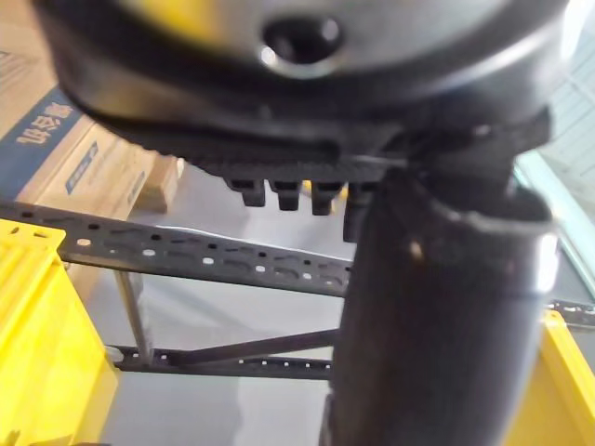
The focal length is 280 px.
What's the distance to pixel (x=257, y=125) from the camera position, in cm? 5.3
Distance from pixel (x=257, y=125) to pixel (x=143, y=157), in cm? 95.5
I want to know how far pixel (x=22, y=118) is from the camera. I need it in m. 0.470
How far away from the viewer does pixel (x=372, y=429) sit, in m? 0.062
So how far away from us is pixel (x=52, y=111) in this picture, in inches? 19.7
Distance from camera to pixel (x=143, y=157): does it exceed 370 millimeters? yes
